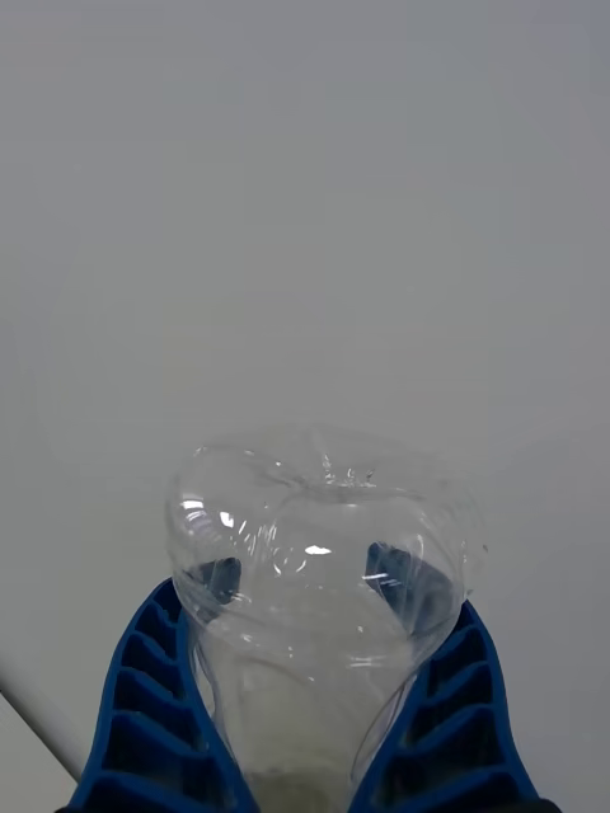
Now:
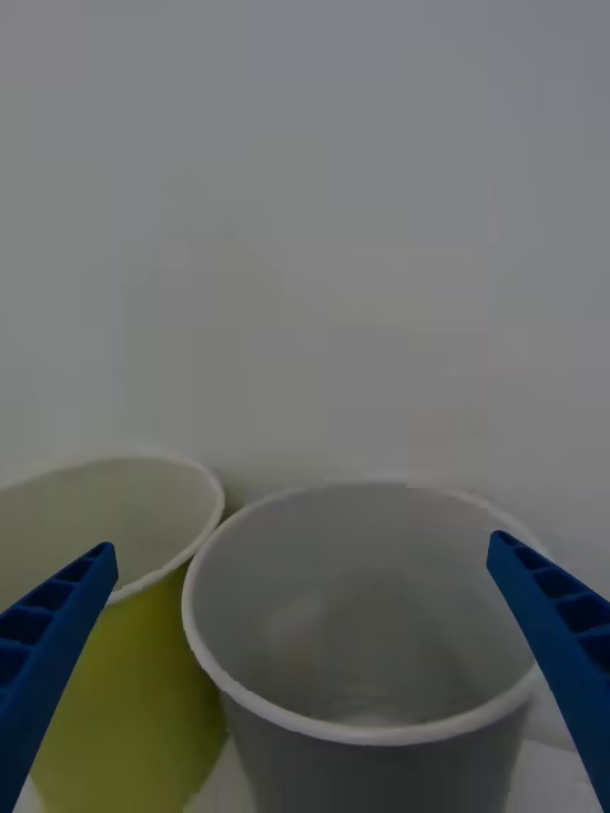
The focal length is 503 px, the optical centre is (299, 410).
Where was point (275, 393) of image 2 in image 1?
out of view
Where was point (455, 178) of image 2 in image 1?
out of view
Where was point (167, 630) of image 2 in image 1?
out of view
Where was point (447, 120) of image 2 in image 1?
out of view
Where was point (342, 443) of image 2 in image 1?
out of view
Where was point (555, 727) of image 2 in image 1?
out of view
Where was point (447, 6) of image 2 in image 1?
out of view
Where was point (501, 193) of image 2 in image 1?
out of view
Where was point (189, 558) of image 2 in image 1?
out of view
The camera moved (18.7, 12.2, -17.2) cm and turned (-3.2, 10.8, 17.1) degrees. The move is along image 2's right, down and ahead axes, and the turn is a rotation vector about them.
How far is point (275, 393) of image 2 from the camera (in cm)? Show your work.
In image 1: out of view, so can't triangulate
Estimated depth ≈ 38.9 cm
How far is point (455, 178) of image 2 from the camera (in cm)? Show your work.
In image 1: out of view, so can't triangulate
Estimated depth ≈ 29.3 cm
